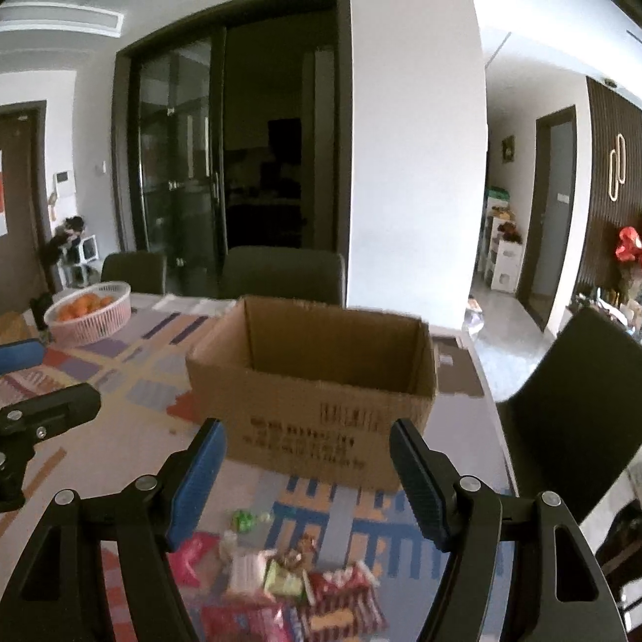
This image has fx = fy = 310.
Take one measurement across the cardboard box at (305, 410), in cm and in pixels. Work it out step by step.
Real span ~ 20.5 cm
Opposite edges: (296, 475), (321, 304)
Span in pixels = sqrt((321 - 296)**2 + (475 - 304)**2) = 173 px
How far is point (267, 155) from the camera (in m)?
1.463
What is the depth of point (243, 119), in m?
1.346
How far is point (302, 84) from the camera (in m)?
1.211
